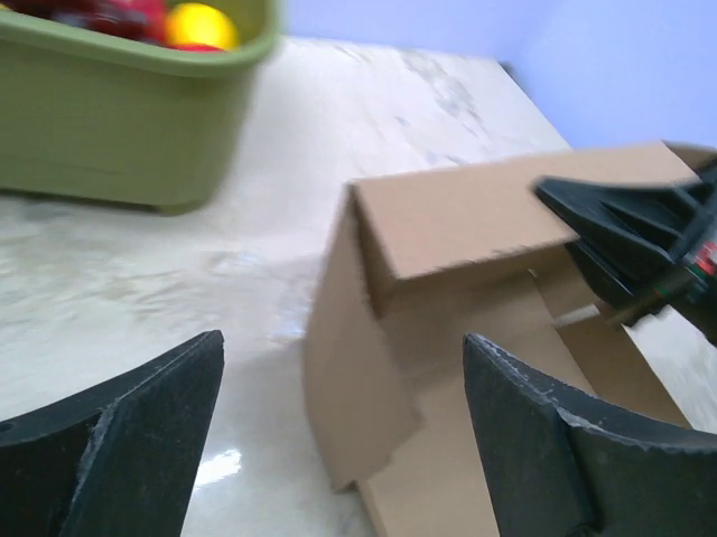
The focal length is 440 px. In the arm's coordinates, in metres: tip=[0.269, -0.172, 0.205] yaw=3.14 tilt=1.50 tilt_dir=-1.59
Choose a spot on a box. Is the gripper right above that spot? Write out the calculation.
Box: at (444, 254)
Spot straight below the gripper: (253, 473)
Error right in the picture ~ 0.053 m
Error up in the picture ~ 0.063 m
Picture right, in the arm's axes = (cos(yaw), sin(yaw)) = (cos(3.14), sin(3.14)) = (-1.000, 0.002)
Picture up, in the arm's axes = (-sin(yaw), cos(yaw)) = (-0.002, -1.000)
Move = error right * picture right + error up * picture up = 0.053 * (-1.000, 0.002) + 0.063 * (-0.002, -1.000) = (-0.053, -0.063) m
New position = tip + move = (0.269, -0.172) + (-0.053, -0.063) = (0.216, -0.235) m
Distance to move = sqrt((-0.053)**2 + (-0.063)**2) = 0.082 m
Lined up (within 0.02 m)? 0.082 >= 0.02, so no
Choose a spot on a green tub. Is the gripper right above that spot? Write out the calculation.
Green tub: at (110, 118)
Spot straight below the gripper: (253, 473)
Error right in the picture ~ -0.133 m
Error up in the picture ~ 0.171 m
Picture right, in the arm's axes = (cos(yaw), sin(yaw)) = (cos(3.14), sin(3.14)) = (-1.000, 0.002)
Picture up, in the arm's axes = (-sin(yaw), cos(yaw)) = (-0.002, -1.000)
Move = error right * picture right + error up * picture up = -0.133 * (-1.000, 0.002) + 0.171 * (-0.002, -1.000) = (0.133, -0.171) m
New position = tip + move = (0.269, -0.172) + (0.133, -0.171) = (0.402, -0.343) m
Distance to move = sqrt(0.133**2 + (-0.171)**2) = 0.217 m
Lined up (within 0.02 m)? 0.217 >= 0.02, so no
